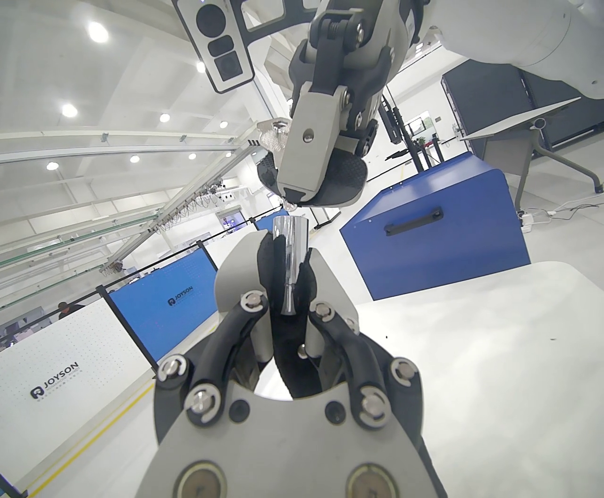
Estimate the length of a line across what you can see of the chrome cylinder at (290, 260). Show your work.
Actual span ≈ 5.1 cm
Edges: (290, 215), (290, 315)
Span in the image = 315 − 215 = 100 px
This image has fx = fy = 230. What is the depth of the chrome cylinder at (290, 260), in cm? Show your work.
Distance = focal length × actual span ÷ span in the image = 230 × 5.1 ÷ 100 = 11.7 cm
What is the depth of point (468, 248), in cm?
53.4
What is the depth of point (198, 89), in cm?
437.7
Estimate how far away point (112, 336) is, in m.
2.391
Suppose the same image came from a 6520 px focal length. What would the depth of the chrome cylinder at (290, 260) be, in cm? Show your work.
Distance = focal length × actual span ÷ span in the image = 6520 × 5.1 ÷ 100 = 332.5 cm
